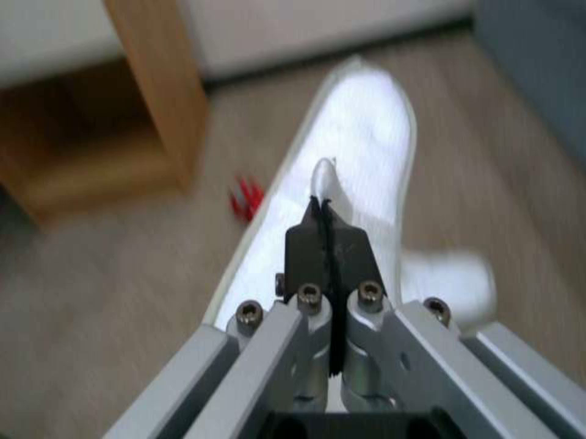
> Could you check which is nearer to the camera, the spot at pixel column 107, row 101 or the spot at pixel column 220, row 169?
the spot at pixel column 220, row 169
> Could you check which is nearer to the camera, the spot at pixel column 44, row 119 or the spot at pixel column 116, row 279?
the spot at pixel column 116, row 279
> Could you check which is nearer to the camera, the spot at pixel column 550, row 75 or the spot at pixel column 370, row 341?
the spot at pixel column 370, row 341
